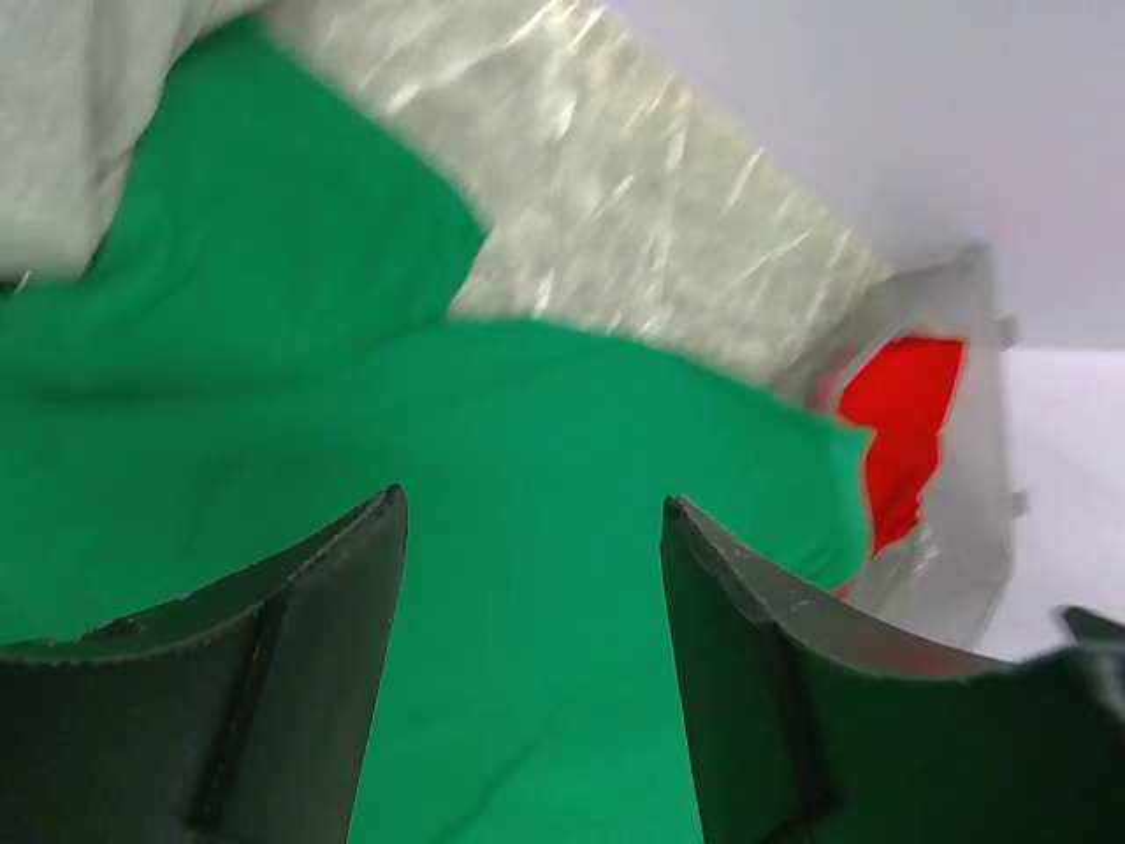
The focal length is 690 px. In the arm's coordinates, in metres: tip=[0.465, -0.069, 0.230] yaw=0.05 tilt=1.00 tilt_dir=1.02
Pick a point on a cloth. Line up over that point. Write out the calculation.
Cloth: pixel (255, 368)
Spot straight below the gripper: (241, 421)
Error right in the picture ≈ 0.006 m
Error up in the picture ≈ 0.024 m
Picture right, in the arm's axes = (cos(yaw), sin(yaw)) = (cos(0.05), sin(0.05)) = (0.999, 0.050)
Picture up, in the arm's axes = (-sin(yaw), cos(yaw)) = (-0.050, 0.999)
Move = error right × picture right + error up × picture up = 0.006 × (0.999, 0.050) + 0.024 × (-0.050, 0.999) = (0.005, 0.024) m
New position = tip + move = (0.465, -0.069) + (0.005, 0.024) = (0.470, -0.045) m
Distance to move = √(0.005² + 0.024²) = 0.025 m
Lined up before the move (within 0.02 m)? 0.025 ≥ 0.02, so no
